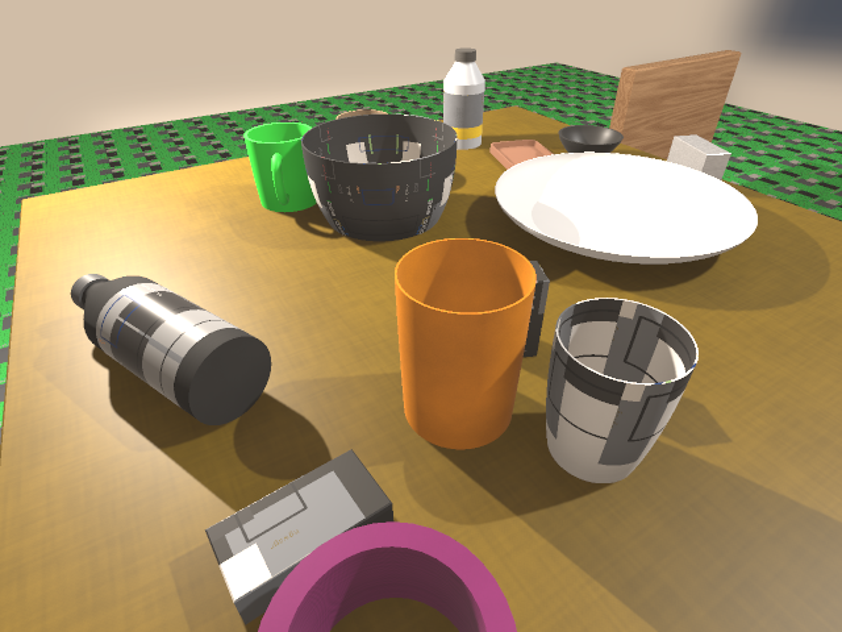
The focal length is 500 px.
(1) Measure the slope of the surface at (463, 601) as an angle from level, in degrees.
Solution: 90
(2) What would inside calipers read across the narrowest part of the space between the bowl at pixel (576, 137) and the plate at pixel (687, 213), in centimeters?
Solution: 2.5
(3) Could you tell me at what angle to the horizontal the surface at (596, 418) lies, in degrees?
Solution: 87
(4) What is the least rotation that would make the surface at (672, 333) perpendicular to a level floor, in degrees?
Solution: 0
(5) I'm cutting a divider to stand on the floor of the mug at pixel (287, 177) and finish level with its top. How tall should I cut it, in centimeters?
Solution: 7.3
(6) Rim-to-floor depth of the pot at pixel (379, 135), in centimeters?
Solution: 8.2
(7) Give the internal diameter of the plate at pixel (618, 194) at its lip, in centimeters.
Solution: 26.0
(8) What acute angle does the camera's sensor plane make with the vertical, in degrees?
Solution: 37
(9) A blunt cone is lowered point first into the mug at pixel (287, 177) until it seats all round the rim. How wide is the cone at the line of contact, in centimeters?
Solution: 6.9
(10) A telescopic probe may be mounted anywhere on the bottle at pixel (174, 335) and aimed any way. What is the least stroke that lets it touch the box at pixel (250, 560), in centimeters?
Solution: 7.6
